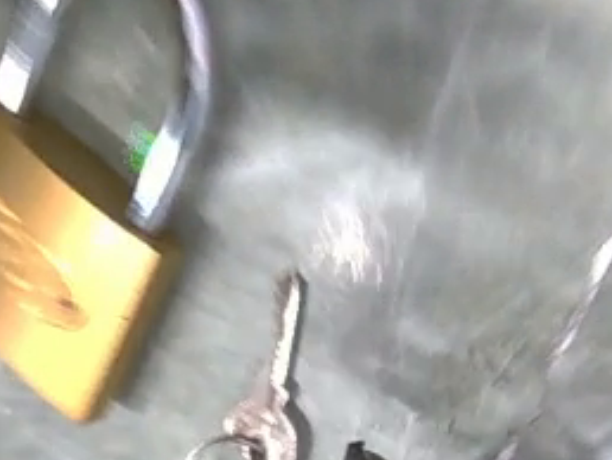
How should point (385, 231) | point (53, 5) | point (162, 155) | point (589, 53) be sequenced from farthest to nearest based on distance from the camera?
1. point (53, 5)
2. point (162, 155)
3. point (385, 231)
4. point (589, 53)

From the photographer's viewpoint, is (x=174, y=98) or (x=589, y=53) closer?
(x=589, y=53)

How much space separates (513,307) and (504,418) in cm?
2.0

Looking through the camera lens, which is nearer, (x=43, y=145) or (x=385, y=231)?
(x=385, y=231)

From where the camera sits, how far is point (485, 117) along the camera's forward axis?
0.161 metres

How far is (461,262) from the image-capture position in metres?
0.166

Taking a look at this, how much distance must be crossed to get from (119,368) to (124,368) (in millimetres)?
10

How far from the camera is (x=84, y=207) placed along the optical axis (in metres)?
0.194

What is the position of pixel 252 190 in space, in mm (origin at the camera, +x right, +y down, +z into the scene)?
(-11, -7, 189)

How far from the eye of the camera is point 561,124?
0.507 feet

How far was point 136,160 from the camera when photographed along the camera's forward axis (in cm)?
20.6

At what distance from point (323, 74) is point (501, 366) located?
6.2 cm

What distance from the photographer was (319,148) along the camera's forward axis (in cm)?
17.9

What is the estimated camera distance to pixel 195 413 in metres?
0.203

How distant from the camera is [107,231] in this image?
0.191m

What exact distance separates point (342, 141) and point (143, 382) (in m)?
0.076

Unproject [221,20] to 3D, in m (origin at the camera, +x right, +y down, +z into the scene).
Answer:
(-0.017, -0.041, 0.189)
